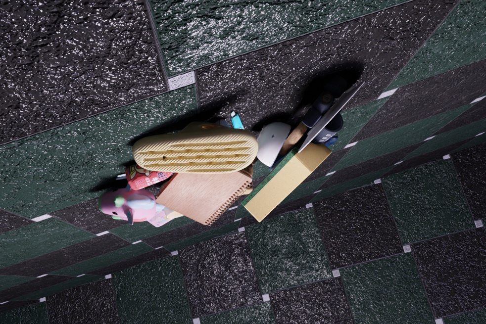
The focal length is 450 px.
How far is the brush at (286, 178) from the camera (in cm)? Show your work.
Edges: (249, 212), (322, 144)
Actual size parallel to the image plane ≈ 28.0 cm
Size in pixels = √((322 - 249)² + (212 - 144)²) = 100 px
Depth = focal length · actual size / size in pixels = 450 · 28.0 / 100 = 126.0 cm
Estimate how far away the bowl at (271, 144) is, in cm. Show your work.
Edges: (282, 122), (261, 162)
Actual size parallel to the image plane ≈ 11.2 cm
Size in pixels = √((282 - 261)² + (162 - 122)²) = 45 px
Depth = focal length · actual size / size in pixels = 450 · 11.2 / 45 = 112.0 cm
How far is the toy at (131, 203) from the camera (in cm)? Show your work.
Edges: (100, 210), (154, 195)
Actual size parallel to the image plane ≈ 15.0 cm
Size in pixels = √((154 - 100)² + (210 - 195)²) = 56 px
Depth = focal length · actual size / size in pixels = 450 · 15.0 / 56 = 120.5 cm
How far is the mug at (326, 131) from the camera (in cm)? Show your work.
Edges: (341, 114), (315, 143)
Actual size parallel to the image plane ≈ 10.1 cm
Size in pixels = √((341 - 315)² + (143 - 114)²) = 39 px
Depth = focal length · actual size / size in pixels = 450 · 10.1 / 39 = 116.5 cm
